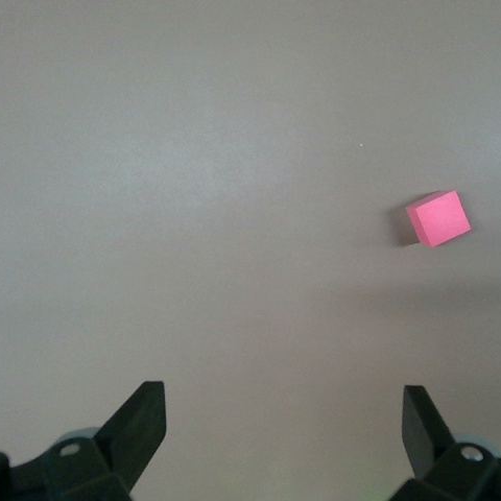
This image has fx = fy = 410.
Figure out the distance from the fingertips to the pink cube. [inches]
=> I estimate 17.3 inches.
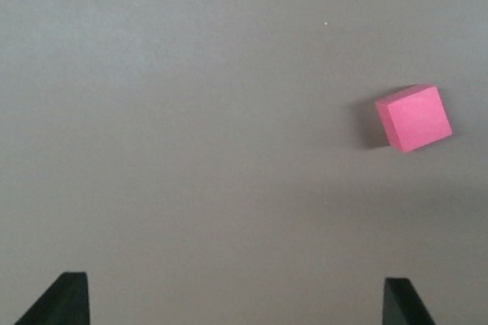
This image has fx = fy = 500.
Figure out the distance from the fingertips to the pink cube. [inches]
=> I estimate 17.2 inches.
